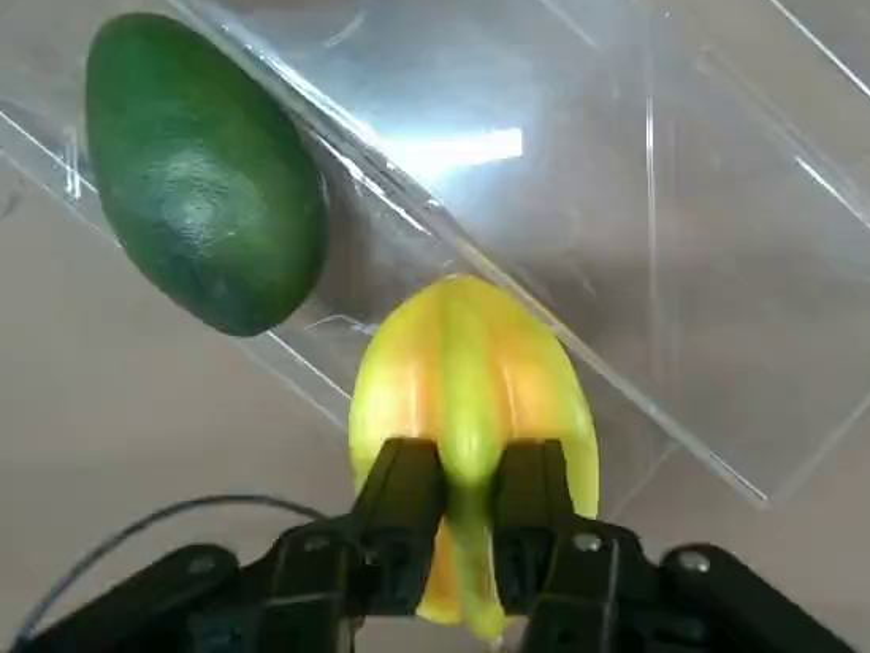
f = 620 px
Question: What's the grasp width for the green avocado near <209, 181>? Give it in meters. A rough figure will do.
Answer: 0.06 m.

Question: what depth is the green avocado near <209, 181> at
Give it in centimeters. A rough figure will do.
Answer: 16 cm.

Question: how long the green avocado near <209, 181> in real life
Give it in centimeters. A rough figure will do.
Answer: 9 cm.

